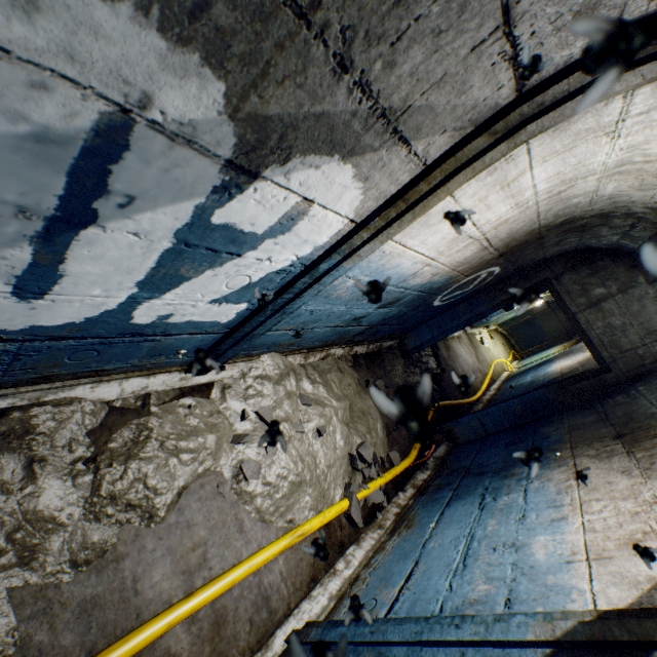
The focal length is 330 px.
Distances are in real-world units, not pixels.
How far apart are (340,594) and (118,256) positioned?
2348mm

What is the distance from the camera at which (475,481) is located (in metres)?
2.96

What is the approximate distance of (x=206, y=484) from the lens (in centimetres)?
201

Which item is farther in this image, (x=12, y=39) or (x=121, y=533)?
(x=121, y=533)

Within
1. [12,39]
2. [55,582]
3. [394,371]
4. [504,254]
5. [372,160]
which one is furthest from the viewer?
[394,371]

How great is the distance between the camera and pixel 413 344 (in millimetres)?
4945

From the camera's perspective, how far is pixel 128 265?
1027 millimetres

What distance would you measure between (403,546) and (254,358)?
1.76 metres

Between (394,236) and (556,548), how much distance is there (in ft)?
5.71

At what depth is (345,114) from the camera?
85 cm

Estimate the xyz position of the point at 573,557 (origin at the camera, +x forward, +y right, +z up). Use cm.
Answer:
(152, 114, -106)

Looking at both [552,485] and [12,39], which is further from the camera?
[552,485]

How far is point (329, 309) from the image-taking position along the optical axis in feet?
7.51

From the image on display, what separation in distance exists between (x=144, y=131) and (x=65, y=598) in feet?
5.94

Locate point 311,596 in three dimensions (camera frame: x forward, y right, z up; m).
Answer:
(2.09, -0.11, -1.71)

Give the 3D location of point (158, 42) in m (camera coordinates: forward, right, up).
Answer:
(0.56, -0.29, 0.49)

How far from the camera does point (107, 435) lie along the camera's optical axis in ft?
5.73

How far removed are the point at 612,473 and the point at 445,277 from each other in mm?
1746

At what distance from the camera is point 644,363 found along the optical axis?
352 centimetres

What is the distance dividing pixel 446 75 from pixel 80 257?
1107 mm

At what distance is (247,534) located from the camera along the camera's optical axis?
2.04 meters

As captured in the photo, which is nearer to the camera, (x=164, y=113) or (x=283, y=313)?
(x=164, y=113)

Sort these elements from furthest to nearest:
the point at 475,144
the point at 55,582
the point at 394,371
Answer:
the point at 394,371 → the point at 55,582 → the point at 475,144
